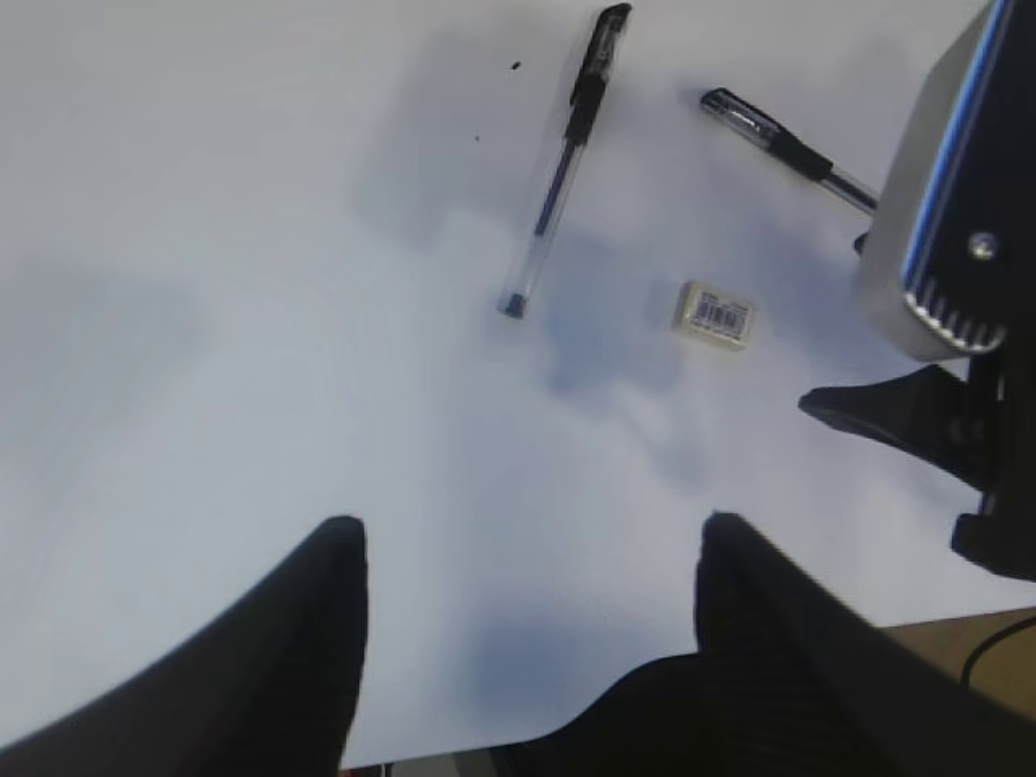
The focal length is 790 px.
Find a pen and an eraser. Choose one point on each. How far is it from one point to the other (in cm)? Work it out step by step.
Pen: pixel (565, 164), depth ≈ 34.9 cm
Eraser: pixel (714, 308), depth ≈ 35.1 cm
Gap across the image ≈ 9.1 cm
Depth gap = 35.1 - 34.9 = 0.2 cm
Distance = sqrt(gap across the image^2 + depth gap^2) = sqrt(9.1^2 + 0.2^2) = 9.1 cm
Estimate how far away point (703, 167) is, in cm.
36.3
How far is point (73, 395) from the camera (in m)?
0.30
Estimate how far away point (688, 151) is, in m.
0.36
